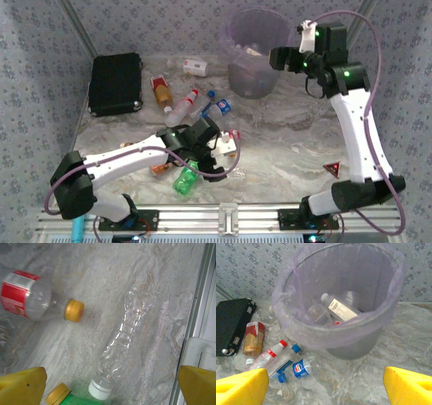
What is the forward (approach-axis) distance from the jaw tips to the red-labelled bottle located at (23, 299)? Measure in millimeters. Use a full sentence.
Along where the gripper points, the separation between its tips and the red-labelled bottle located at (23, 299) is 83 mm.
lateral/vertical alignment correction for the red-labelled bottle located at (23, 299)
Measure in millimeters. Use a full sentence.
To point right at the red-labelled bottle located at (23, 299), I need to shift 104 mm to the left and 32 mm up.
